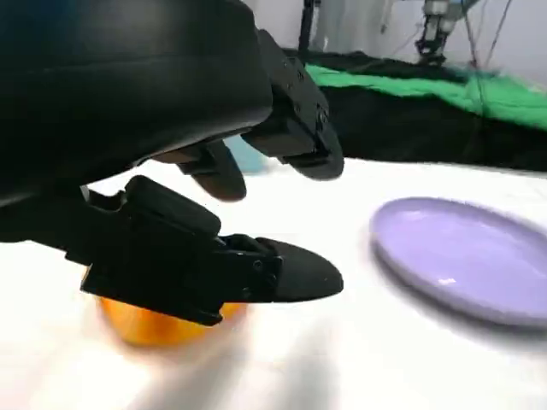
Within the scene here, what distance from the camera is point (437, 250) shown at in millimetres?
346

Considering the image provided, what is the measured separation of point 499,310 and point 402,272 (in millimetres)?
75

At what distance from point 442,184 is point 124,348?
20.27 inches

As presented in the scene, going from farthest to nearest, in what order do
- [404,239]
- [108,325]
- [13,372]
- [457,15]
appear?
1. [457,15]
2. [404,239]
3. [108,325]
4. [13,372]

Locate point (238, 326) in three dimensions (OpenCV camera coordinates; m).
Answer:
(-0.028, 0.086, 0.238)

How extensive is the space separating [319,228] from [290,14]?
5.990 ft

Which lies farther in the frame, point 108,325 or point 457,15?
point 457,15

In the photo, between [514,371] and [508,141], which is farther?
[508,141]

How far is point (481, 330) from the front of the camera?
260 millimetres

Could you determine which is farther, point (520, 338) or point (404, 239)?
point (404, 239)

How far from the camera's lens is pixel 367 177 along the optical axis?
1.767 ft

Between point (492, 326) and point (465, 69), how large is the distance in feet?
4.542

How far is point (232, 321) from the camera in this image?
242 mm

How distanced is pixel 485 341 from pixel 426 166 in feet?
1.414

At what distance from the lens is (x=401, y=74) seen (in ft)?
3.543

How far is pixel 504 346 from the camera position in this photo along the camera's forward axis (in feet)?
0.812

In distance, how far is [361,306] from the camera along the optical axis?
0.270 meters

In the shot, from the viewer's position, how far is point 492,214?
38.8cm

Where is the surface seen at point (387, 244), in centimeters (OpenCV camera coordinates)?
(11.1, 3.9, 34.1)

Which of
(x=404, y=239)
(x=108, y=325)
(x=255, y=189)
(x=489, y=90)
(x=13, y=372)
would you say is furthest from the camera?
(x=489, y=90)

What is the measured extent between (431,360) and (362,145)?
2.219ft

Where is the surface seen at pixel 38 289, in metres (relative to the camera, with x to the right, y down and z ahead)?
(-0.178, 0.062, 0.247)

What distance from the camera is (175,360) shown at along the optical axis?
20.8 centimetres
